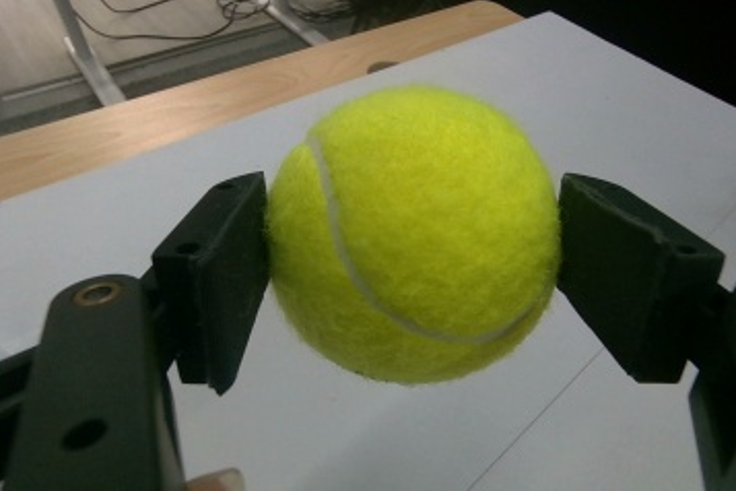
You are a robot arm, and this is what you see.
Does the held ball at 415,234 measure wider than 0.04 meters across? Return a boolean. True
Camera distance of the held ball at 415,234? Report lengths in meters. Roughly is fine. Looks like 0.09 meters.
